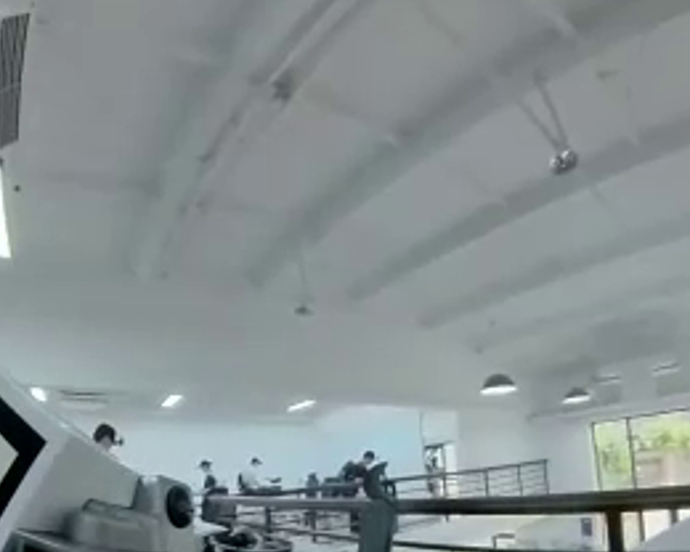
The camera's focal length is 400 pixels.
| the point at <447, 240> depth from viewpoint | 4.70 meters |
| depth at the point at <415, 104> | 3.15 meters |
| the point at <356, 70> z-depth | 2.90 meters |
